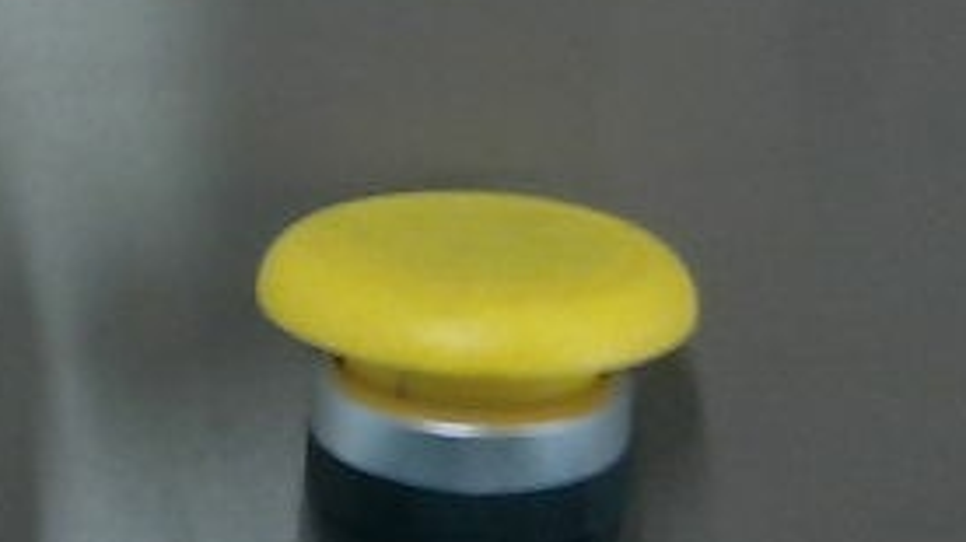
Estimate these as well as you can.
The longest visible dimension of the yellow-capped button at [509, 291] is 4 cm.
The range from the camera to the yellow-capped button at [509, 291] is 14 cm.
